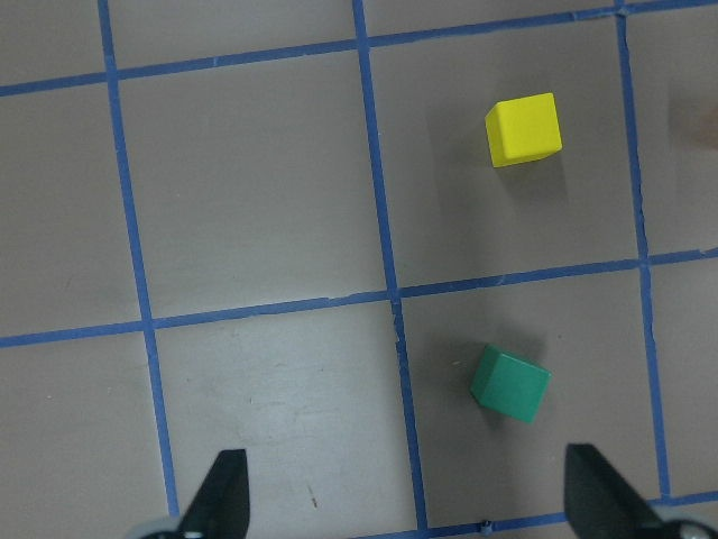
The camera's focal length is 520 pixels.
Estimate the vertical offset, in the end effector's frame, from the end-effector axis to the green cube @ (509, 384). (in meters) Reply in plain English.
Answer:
The up/down offset of the green cube @ (509, 384) from the tool axis, in the gripper's frame, is 0.074 meters down.
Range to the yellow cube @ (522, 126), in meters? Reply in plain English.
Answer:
The distance between the lens and the yellow cube @ (522, 126) is 0.447 meters.
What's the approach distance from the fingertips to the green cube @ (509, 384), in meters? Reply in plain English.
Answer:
Ignoring sideways offset, the green cube @ (509, 384) is ahead of the fingertips along the gripper's pointing direction by 0.288 meters.
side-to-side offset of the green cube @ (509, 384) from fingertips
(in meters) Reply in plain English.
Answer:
The lateral offset of the green cube @ (509, 384) from the gripper fingertips is 0.114 meters to the right.
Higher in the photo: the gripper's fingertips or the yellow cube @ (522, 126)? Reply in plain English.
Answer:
The yellow cube @ (522, 126) is higher in the photo.
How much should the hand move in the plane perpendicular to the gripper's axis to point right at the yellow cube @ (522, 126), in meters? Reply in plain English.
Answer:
The in-plane displacement between the gripper axis and the yellow cube @ (522, 126) amounts to 0.123 meters to the right and 0.149 meters up.
